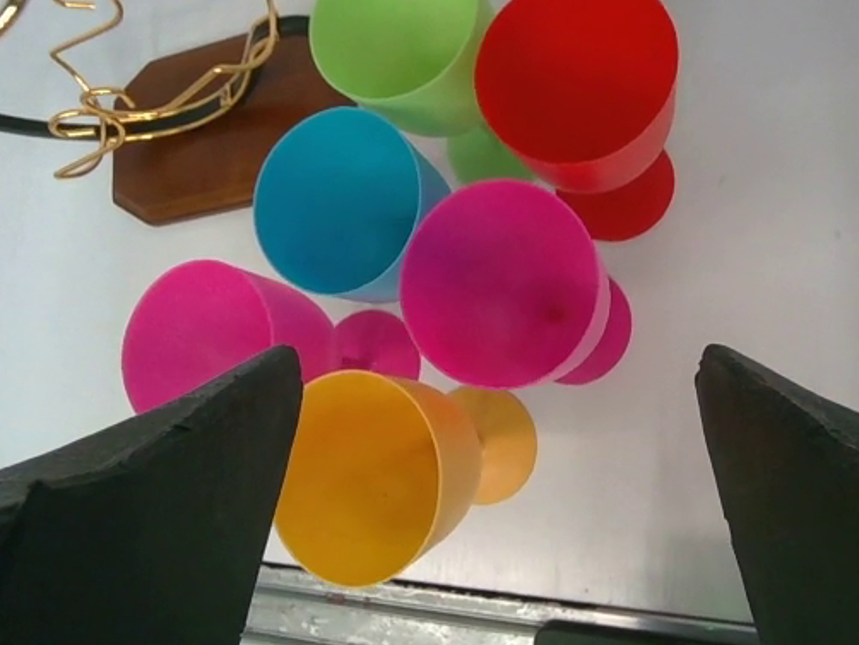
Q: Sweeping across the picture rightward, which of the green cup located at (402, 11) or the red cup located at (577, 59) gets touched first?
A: The green cup
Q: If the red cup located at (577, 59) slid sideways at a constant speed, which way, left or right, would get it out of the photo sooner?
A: Right
